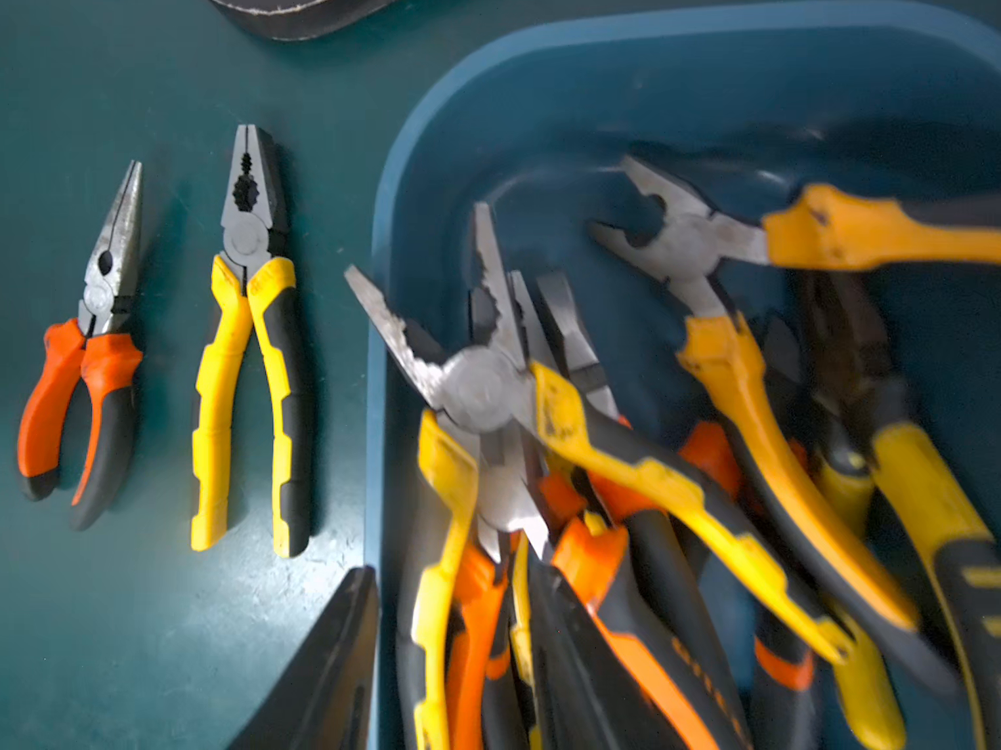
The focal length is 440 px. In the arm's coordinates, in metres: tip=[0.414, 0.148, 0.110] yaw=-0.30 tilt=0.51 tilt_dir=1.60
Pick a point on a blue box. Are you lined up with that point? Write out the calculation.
Blue box: pixel (881, 98)
Spot straight below the gripper: (476, 550)
Gap right in the image ≈ 0.112 m
Gap up in the image ≈ 0.117 m
Image right, in the arm's axes = (cos(yaw), sin(yaw)) = (cos(-0.30), sin(-0.30)) = (0.955, -0.296)
Image up, in the arm's axes = (-sin(yaw), cos(yaw)) = (0.296, 0.955)
Move = gap right * image right + gap up * image up = 0.112 * (0.955, -0.296) + 0.117 * (0.296, 0.955) = (0.142, 0.079) m
New position = tip + move = (0.414, 0.148) + (0.142, 0.079) = (0.556, 0.227) m
Length of the move = sqrt(0.142^2 + 0.079^2) = 0.162 m
Lined up (within 0.02 m)? 0.162 >= 0.02, so no
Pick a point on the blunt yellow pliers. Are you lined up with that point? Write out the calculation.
Blunt yellow pliers: pixel (251, 278)
Spot straight below the gripper: (476, 550)
Gap right in the image ≈ -0.101 m
Gap up in the image ≈ 0.079 m
Image right, in the arm's axes = (cos(yaw), sin(yaw)) = (cos(-0.30), sin(-0.30)) = (0.955, -0.296)
Image up, in the arm's axes = (-sin(yaw), cos(yaw)) = (0.296, 0.955)
Move = gap right * image right + gap up * image up = -0.101 * (0.955, -0.296) + 0.079 * (0.296, 0.955) = (-0.073, 0.105) m
New position = tip + move = (0.414, 0.148) + (-0.073, 0.105) = (0.341, 0.253) m
Length of the move = sqrt((-0.073)^2 + 0.105^2) = 0.128 m
Lined up (within 0.02 m)? 0.128 >= 0.02, so no
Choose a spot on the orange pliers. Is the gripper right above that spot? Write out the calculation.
Orange pliers: pixel (89, 346)
Spot straight below the gripper: (476, 550)
Gap right in the image ≈ -0.183 m
Gap up in the image ≈ 0.051 m
Image right, in the arm's axes = (cos(yaw), sin(yaw)) = (cos(-0.30), sin(-0.30)) = (0.955, -0.296)
Image up, in the arm's axes = (-sin(yaw), cos(yaw)) = (0.296, 0.955)
Move = gap right * image right + gap up * image up = -0.183 * (0.955, -0.296) + 0.051 * (0.296, 0.955) = (-0.160, 0.103) m
New position = tip + move = (0.414, 0.148) + (-0.160, 0.103) = (0.254, 0.251) m
Length of the move = sqrt((-0.160)^2 + 0.103^2) = 0.190 m
Lined up (within 0.02 m)? 0.190 >= 0.02, so no
